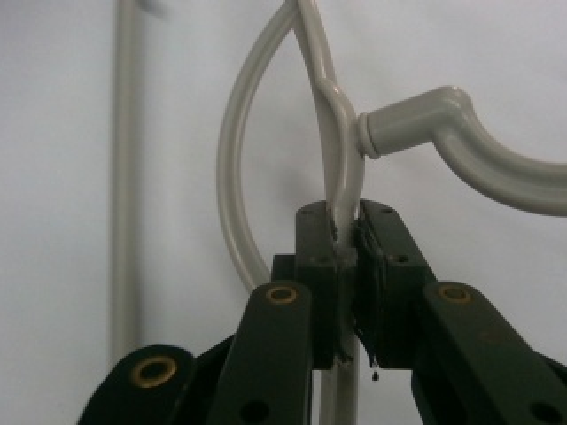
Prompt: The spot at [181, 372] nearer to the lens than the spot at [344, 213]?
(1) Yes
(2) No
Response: 1

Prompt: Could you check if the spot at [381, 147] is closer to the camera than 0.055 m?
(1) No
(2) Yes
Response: 1

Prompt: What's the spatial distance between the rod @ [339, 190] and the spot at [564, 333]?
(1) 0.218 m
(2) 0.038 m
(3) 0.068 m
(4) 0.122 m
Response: 4

